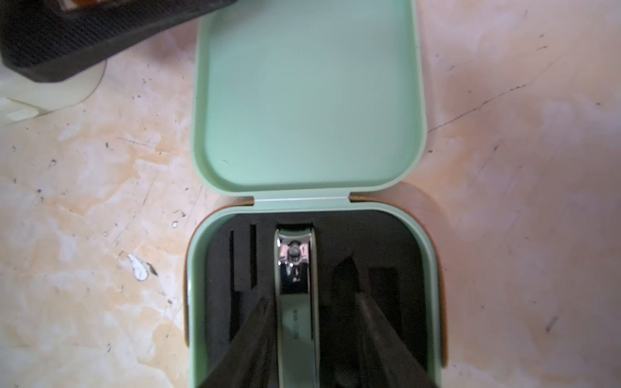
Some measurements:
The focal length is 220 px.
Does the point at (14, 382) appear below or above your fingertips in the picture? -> below
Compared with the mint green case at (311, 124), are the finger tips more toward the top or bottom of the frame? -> bottom
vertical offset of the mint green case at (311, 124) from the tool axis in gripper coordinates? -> up 0.067 m
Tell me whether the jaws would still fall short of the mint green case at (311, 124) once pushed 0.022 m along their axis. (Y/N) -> Y
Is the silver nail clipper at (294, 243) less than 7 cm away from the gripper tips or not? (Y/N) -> Y
